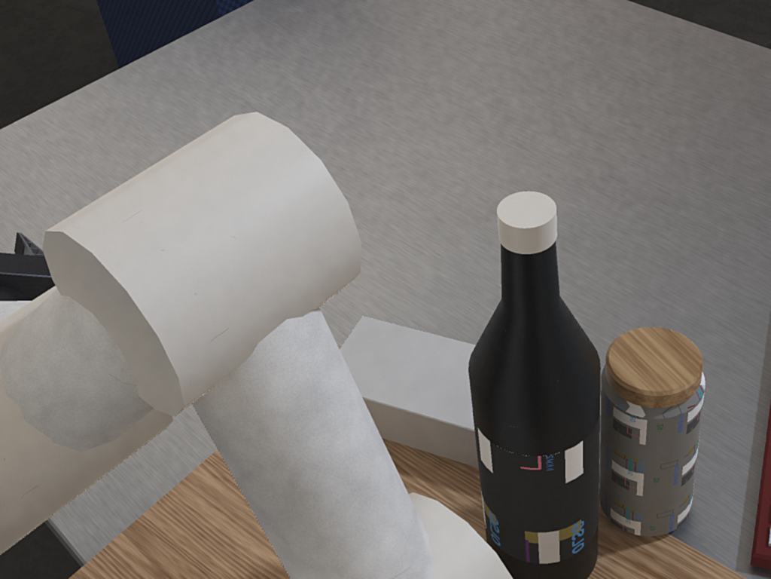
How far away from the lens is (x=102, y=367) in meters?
0.484

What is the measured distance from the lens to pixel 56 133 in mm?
1229

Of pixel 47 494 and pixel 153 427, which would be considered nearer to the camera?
pixel 47 494

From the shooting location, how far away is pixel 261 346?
18.53 inches

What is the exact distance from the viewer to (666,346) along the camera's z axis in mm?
663

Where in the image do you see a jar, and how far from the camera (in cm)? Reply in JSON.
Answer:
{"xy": [650, 430], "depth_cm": 65.5}

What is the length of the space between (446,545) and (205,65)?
878mm

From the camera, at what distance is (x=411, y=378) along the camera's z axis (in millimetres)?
814

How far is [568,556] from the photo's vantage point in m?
0.685

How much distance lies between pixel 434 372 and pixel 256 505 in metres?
0.316

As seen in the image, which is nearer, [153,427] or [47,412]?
[47,412]

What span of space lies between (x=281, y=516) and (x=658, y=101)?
763 millimetres

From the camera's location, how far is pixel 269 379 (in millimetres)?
477

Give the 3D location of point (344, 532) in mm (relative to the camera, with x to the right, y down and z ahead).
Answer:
(-20, 118, 516)

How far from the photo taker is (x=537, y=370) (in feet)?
1.900

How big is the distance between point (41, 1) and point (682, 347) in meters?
2.761

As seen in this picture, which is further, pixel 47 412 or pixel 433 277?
pixel 433 277

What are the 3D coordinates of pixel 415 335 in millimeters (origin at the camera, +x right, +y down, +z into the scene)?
(24, 36, 848)
